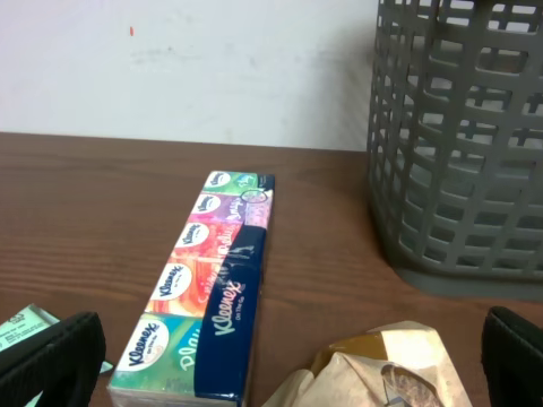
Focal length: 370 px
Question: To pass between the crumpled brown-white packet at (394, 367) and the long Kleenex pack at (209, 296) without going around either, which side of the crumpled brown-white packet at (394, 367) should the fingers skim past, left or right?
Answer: Left.

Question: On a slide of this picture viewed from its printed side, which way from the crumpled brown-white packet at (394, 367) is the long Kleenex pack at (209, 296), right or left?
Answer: Left.

